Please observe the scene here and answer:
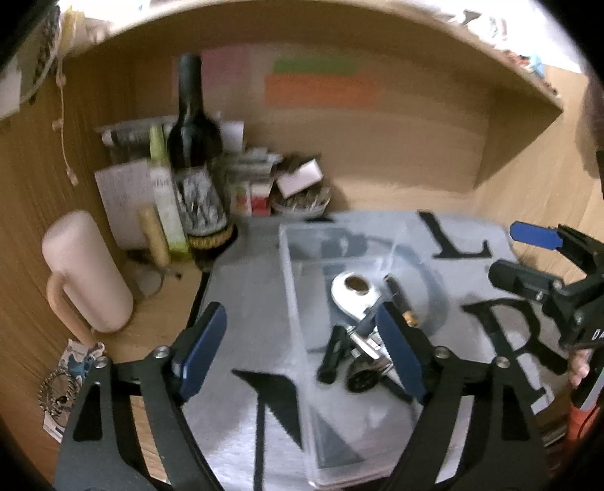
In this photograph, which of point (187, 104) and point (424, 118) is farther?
point (424, 118)

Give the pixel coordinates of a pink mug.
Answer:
(87, 272)

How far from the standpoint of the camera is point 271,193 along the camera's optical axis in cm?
39.5

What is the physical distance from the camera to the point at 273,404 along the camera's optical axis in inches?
6.96

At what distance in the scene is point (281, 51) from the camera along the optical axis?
0.299 meters

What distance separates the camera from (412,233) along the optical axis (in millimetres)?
402

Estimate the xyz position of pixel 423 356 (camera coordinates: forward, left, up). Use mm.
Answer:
(68, -43, -40)

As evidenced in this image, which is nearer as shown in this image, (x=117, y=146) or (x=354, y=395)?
(x=354, y=395)

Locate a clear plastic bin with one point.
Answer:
(291, 287)

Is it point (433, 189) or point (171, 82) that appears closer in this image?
point (171, 82)

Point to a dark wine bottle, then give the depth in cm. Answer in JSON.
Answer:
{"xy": [193, 151], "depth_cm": 22.4}

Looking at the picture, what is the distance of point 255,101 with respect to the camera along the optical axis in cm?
35.4

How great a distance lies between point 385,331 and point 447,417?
2.33 inches

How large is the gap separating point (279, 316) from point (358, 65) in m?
0.433

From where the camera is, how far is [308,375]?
0.671ft

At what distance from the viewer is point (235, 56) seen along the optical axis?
0.296m

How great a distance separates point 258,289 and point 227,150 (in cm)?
20.2

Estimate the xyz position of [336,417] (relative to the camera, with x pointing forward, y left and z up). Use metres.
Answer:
(0.169, -0.031, -0.159)

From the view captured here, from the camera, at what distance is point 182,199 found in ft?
0.821

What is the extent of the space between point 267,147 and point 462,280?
1.372 feet
